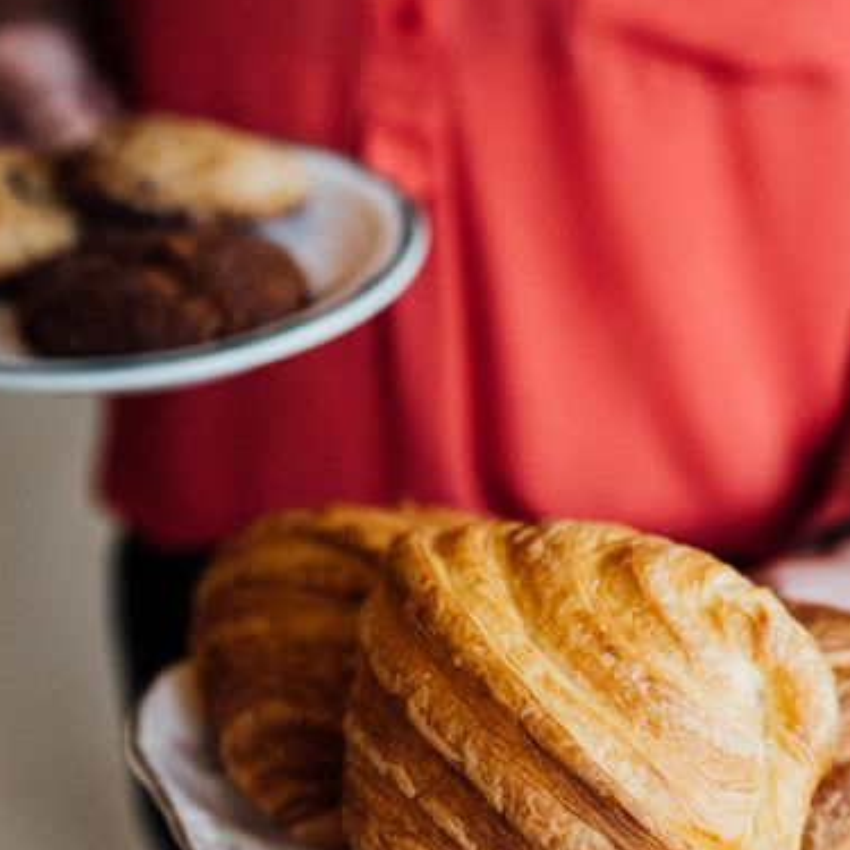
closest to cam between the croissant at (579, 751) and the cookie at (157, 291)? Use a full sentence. For the croissant at (579, 751) versus the cookie at (157, 291), closer to the camera is the croissant.
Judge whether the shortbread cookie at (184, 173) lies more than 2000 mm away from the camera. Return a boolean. false
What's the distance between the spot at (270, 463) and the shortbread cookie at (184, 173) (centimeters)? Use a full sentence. Taking depth into account, the spot at (270, 463) and the shortbread cookie at (184, 173) are 10.5 cm apart.
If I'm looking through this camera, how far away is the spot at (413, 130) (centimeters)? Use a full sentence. The range from the camera to the spot at (413, 130) is 82.7 cm.
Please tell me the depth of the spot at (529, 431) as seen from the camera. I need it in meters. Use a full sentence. The spot at (529, 431) sits 0.824 m from the camera.
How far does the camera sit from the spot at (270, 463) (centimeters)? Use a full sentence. From the viewpoint of this photo, the spot at (270, 463) is 86.7 cm away.
